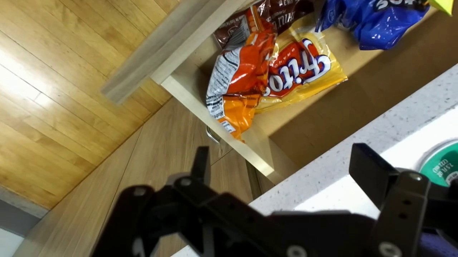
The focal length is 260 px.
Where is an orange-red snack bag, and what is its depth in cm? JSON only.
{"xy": [237, 85], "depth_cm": 23.6}
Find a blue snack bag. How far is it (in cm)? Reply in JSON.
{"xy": [379, 20], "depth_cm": 25.1}
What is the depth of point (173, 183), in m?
0.115
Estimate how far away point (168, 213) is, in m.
0.114
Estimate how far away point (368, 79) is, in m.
0.328
